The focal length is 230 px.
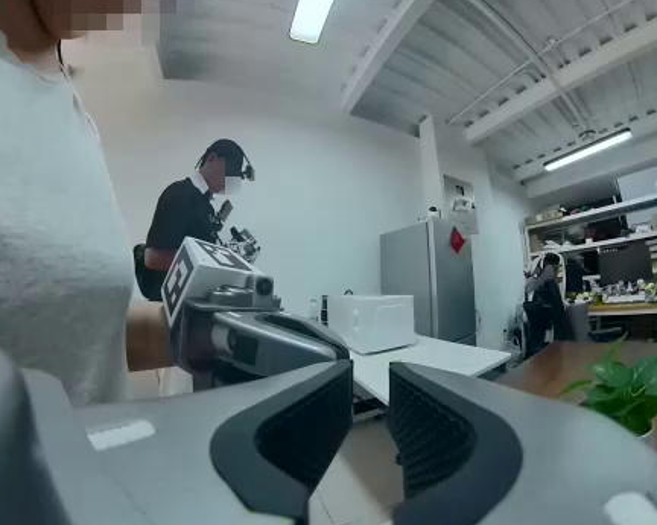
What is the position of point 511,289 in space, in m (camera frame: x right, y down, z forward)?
(2.447, 0.397, 2.500)

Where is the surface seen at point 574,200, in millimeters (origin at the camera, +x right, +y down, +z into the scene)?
(4411, -1145, 2679)

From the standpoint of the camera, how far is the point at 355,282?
6.083ft

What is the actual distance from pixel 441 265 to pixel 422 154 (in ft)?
5.036

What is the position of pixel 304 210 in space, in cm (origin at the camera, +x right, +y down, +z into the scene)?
(-19.0, -40.2, 179.6)

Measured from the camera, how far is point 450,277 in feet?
4.594

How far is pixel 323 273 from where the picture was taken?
178.2cm

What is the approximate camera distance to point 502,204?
8.780 ft

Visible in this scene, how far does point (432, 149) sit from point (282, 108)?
1.544 m

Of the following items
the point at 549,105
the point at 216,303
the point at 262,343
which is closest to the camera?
the point at 262,343

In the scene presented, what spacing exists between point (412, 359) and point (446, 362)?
0.140 meters

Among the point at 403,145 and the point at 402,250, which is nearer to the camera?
the point at 402,250

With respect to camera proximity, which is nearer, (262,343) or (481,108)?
(262,343)

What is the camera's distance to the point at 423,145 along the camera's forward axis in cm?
222.9

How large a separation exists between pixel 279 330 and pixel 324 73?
2.339 meters

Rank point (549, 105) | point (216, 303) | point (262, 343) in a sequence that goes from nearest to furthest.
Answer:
point (262, 343) → point (216, 303) → point (549, 105)

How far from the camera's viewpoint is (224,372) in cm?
18.4

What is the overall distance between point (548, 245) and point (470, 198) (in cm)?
168.4

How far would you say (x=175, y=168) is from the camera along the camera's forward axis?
1532 millimetres

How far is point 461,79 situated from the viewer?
1572mm

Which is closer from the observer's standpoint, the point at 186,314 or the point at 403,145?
the point at 186,314

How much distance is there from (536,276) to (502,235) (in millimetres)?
1596

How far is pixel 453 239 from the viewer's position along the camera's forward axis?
4.755ft
